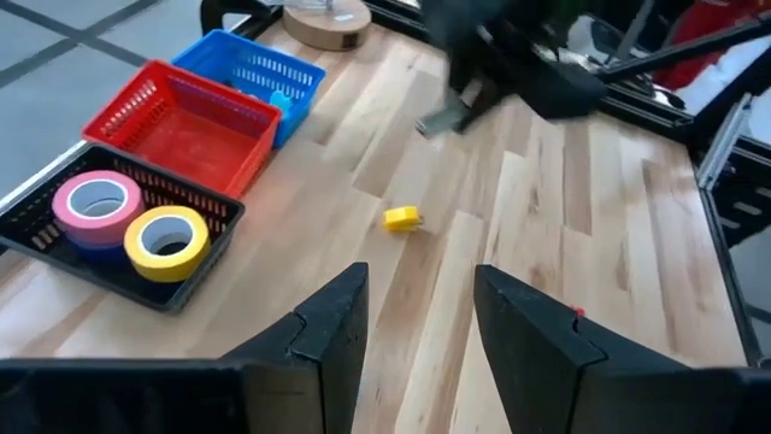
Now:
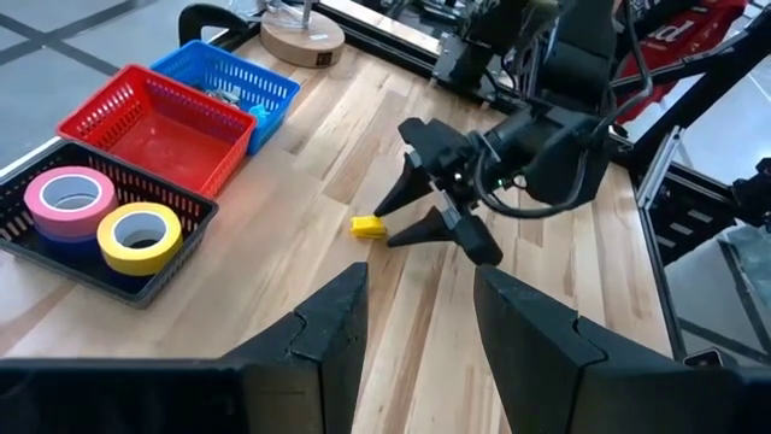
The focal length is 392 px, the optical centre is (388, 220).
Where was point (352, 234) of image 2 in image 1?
[385, 228]
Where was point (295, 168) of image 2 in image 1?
[325, 159]
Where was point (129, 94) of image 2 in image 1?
[152, 91]
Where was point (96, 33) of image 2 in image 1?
[129, 26]
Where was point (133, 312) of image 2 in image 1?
[164, 320]
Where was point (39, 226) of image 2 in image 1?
[69, 233]
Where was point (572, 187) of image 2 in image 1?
moved
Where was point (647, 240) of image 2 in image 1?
[710, 224]
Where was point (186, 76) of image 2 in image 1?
[208, 69]
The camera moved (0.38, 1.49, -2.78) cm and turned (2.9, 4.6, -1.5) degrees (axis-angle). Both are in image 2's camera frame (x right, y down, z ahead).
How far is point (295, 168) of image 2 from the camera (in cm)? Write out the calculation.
Match in image 1: (325, 159)
Lens distortion: small
Without the rotation = (325, 159) rotated by (-2.9, -4.6, 1.5) degrees = (294, 176)
Parallax in y = 176 - 168 = 8 px, too small to triangulate
Estimated depth ~ 49.8 cm
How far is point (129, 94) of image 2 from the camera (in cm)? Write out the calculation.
Match in image 1: (152, 91)
Lens distortion: small
Without the rotation = (152, 91) rotated by (-2.9, -4.6, 1.5) degrees = (115, 100)
Parallax in x = 115 - 129 = -14 px
Pixels from centre = 115 - 388 = -273 px
Depth = (focal length * move right - pixels from centre * move ahead) / parallax = (392 * 0.38 - (-273) * (-2.78)) / (-14) = (148.96 - 758.94) / (-14) = -609.98 / (-14) = 43.6 cm
